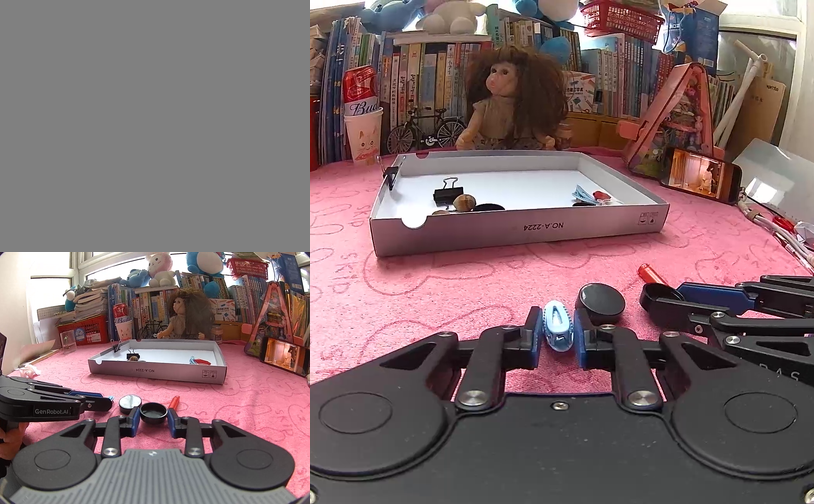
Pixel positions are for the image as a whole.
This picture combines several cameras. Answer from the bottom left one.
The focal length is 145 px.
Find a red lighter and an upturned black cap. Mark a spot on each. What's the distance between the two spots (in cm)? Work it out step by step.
Red lighter: pixel (174, 401), depth ~ 19.7 cm
Upturned black cap: pixel (153, 412), depth ~ 16.1 cm
Offset across the image ~ 2.9 cm
Depth offset = 19.7 - 16.1 = 3.6 cm
Straight-line distance = sqrt(offset across the image**2 + depth offset**2) = sqrt(2.9**2 + 3.6**2) = 4.6 cm
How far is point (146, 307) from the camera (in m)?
0.64
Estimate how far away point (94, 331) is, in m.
0.70
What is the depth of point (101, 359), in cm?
36.9
